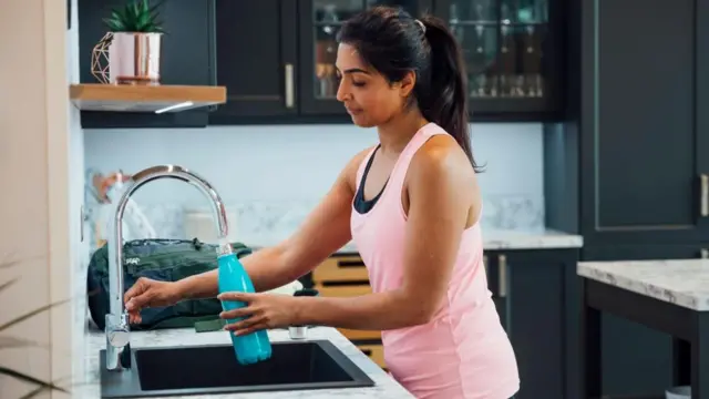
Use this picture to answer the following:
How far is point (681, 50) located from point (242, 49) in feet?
6.01

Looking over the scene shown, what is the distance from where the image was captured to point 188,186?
4.75m

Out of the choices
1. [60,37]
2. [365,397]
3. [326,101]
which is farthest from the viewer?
[326,101]

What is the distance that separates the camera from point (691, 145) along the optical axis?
4570mm

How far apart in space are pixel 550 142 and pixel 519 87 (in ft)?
1.21

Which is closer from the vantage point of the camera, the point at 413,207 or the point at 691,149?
the point at 413,207

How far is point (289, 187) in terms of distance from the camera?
4836mm

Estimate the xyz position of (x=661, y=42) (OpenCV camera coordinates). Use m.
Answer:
(1.28, -0.65, 4.54)

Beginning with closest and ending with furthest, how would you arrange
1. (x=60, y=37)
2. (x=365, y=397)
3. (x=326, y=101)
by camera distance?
1. (x=60, y=37)
2. (x=365, y=397)
3. (x=326, y=101)

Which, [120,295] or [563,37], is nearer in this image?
[120,295]

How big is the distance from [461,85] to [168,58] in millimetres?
1292

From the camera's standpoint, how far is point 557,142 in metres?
4.80

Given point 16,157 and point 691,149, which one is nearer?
point 16,157

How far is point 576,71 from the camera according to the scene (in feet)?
14.9

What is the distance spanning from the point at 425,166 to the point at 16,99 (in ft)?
2.46

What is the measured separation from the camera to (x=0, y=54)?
1375 millimetres

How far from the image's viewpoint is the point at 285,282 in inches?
92.2

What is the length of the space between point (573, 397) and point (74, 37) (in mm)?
2931

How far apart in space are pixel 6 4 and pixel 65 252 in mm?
322

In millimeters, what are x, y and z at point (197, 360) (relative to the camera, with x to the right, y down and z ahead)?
(-318, 327, 2205)

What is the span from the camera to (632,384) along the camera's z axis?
4.53 m

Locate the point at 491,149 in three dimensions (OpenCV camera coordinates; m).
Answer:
(0.63, -0.23, 5.03)

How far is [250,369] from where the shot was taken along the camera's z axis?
88.0 inches
